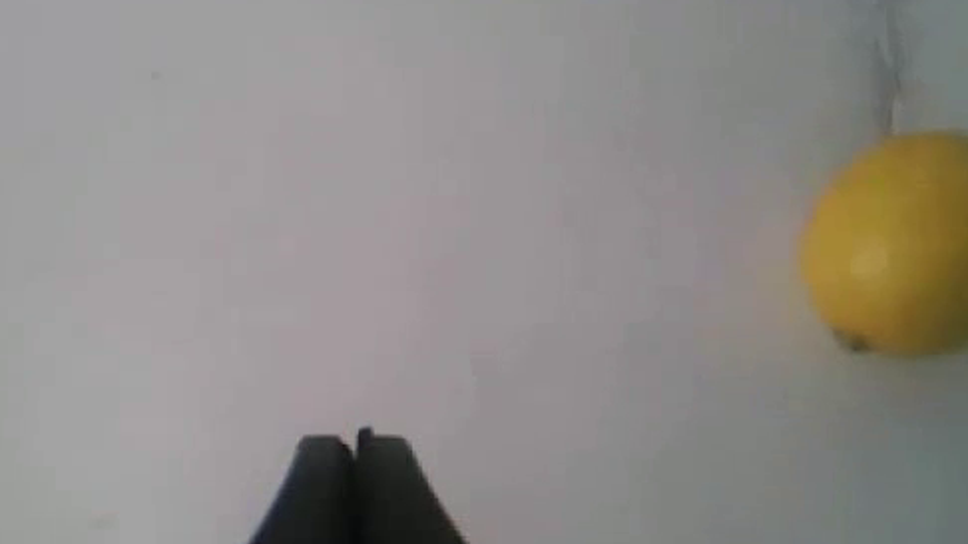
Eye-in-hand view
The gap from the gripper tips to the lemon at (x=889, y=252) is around 0.185 m.
